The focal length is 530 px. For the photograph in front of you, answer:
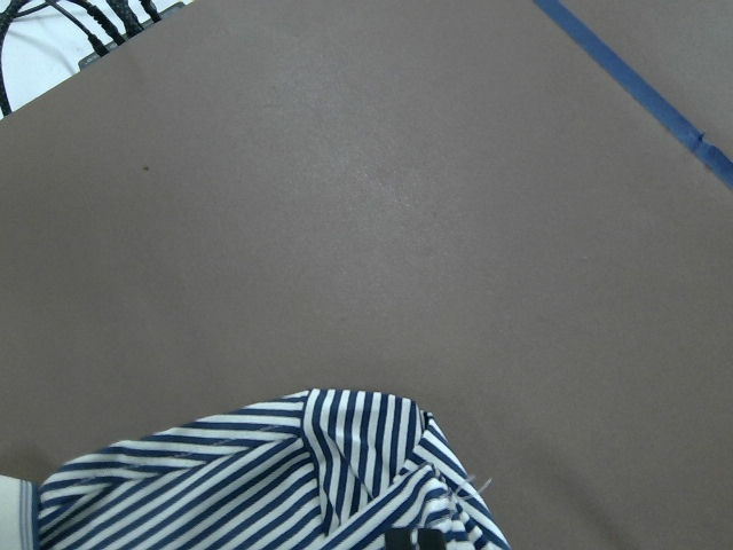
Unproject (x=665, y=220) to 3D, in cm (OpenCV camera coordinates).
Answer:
(12.9, -2.3, 23.0)

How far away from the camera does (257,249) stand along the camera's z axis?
24.5 centimetres

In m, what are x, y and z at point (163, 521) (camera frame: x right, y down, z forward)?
(-0.080, 0.097, 0.207)

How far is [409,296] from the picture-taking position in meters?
0.231

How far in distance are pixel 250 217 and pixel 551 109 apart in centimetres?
15.3

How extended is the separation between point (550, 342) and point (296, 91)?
0.571ft

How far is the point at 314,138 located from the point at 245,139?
0.115 feet

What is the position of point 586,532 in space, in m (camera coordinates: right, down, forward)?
(0.081, 0.096, 0.195)

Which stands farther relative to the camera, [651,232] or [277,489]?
[651,232]

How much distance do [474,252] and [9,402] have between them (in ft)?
0.707

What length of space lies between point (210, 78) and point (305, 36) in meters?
0.055

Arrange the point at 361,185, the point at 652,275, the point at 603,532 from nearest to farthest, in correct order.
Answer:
the point at 603,532 < the point at 652,275 < the point at 361,185

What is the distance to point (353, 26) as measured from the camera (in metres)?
0.281

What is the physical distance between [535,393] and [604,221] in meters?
0.082

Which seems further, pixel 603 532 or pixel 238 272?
pixel 238 272

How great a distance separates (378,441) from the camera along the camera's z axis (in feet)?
0.673

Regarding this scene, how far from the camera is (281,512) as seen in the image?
8.01 inches

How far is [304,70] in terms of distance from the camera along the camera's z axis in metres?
0.275

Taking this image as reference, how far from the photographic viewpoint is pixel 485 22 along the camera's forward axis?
0.273 m

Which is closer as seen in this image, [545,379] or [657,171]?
[545,379]

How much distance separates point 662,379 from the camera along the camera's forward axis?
0.210 metres

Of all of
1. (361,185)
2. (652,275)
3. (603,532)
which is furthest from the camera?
(361,185)

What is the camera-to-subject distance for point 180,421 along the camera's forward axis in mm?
223
